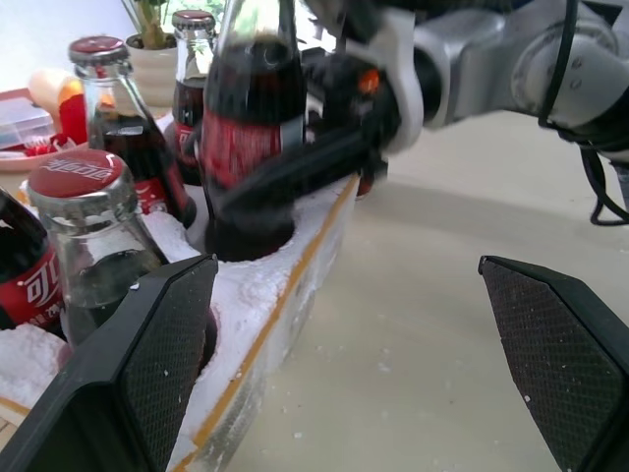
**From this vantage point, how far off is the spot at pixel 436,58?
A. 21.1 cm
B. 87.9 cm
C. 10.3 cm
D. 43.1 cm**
A

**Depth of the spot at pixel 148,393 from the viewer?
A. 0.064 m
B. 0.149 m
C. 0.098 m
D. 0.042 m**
A

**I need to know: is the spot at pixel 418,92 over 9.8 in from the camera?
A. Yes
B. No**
B

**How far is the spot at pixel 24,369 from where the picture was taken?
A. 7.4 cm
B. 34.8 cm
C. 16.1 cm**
C

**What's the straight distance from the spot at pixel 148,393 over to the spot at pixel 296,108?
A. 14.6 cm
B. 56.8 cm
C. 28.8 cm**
A

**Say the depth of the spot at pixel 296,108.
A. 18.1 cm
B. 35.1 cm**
A

